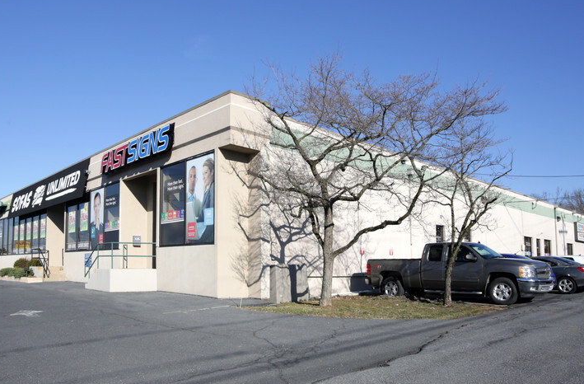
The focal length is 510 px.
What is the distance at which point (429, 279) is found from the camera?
17736mm

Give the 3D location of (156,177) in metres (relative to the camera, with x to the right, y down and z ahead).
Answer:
(-5.72, -0.61, 21.58)

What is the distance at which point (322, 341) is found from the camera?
10.1 m

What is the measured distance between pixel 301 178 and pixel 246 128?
2617mm

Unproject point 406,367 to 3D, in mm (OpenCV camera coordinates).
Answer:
(1686, 2593, 7690)

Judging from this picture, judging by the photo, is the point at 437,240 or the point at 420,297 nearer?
the point at 420,297

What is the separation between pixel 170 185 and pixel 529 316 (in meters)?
13.4

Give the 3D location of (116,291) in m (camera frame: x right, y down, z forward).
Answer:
(-6.86, 3.88, 19.99)

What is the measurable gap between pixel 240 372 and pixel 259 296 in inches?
408

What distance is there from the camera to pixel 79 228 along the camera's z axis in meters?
28.4

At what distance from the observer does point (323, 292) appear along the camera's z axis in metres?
15.9

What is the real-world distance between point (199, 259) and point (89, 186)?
11727 mm

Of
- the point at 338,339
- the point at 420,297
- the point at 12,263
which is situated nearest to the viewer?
the point at 338,339

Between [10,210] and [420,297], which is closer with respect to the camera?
[420,297]

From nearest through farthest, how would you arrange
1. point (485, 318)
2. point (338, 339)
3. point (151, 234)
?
point (338, 339) → point (485, 318) → point (151, 234)

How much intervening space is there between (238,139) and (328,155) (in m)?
4.56

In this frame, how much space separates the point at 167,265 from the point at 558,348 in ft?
47.7

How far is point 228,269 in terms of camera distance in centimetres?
1763

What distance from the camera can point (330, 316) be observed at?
1405 centimetres

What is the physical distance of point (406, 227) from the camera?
1010 inches

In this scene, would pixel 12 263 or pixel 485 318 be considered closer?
pixel 485 318

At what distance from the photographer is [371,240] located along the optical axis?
2314 cm

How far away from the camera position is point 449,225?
2890cm
